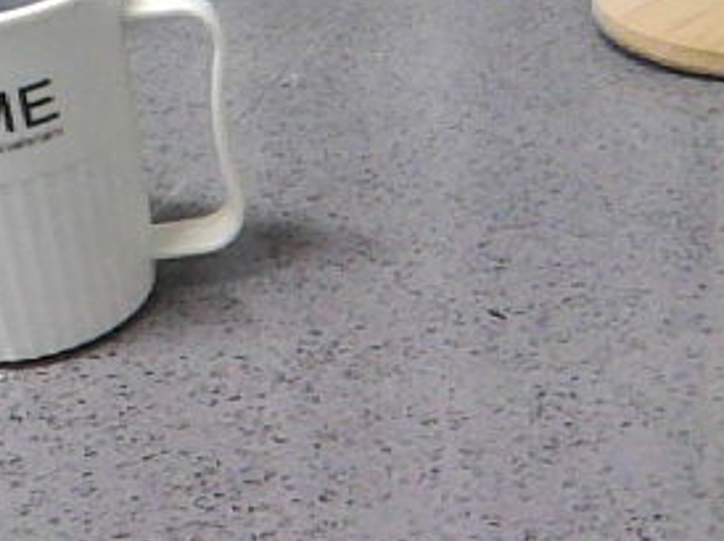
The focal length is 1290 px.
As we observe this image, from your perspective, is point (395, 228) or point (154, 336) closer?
point (154, 336)

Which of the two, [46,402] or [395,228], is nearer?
[46,402]

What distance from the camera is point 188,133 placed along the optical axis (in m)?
0.473

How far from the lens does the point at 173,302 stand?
366mm

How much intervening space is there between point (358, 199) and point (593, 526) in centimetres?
17.0

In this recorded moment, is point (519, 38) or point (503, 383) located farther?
point (519, 38)

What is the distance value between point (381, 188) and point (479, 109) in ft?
0.231

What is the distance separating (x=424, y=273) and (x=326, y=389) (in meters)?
0.064

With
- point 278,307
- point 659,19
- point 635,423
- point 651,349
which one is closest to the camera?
point 635,423

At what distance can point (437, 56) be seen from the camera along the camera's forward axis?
1.719 ft

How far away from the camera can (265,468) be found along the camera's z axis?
0.297 metres

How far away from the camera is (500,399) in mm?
317

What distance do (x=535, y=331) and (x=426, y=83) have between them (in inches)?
7.12

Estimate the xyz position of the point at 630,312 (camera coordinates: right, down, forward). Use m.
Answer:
(0.071, 0.011, 0.348)

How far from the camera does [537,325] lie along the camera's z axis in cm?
34.5

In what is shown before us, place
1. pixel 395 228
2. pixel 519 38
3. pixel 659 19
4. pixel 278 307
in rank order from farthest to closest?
pixel 519 38, pixel 659 19, pixel 395 228, pixel 278 307

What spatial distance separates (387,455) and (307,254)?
10.3 centimetres

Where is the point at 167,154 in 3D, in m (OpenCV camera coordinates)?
(-0.069, -0.041, 0.458)

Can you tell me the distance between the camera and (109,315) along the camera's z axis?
1.136 ft

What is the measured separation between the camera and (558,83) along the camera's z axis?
49.1 cm

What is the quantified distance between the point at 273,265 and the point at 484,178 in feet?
0.275

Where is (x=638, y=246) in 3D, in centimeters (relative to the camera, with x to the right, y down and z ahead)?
(7.9, -0.7, 37.9)

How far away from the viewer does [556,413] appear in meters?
0.310
